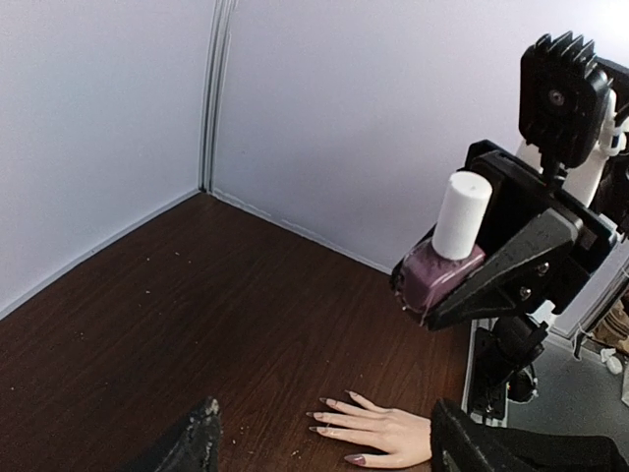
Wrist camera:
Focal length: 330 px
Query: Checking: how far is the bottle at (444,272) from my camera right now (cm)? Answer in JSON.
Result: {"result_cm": 12.2}
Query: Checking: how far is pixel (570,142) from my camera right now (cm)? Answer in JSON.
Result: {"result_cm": 10.5}
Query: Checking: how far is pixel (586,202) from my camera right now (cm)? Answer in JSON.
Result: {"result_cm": 13.6}
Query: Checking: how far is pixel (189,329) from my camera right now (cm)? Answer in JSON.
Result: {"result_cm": 46.9}
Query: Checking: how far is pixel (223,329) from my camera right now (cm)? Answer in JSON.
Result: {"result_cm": 48.6}
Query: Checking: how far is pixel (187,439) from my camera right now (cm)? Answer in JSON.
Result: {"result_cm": 6.8}
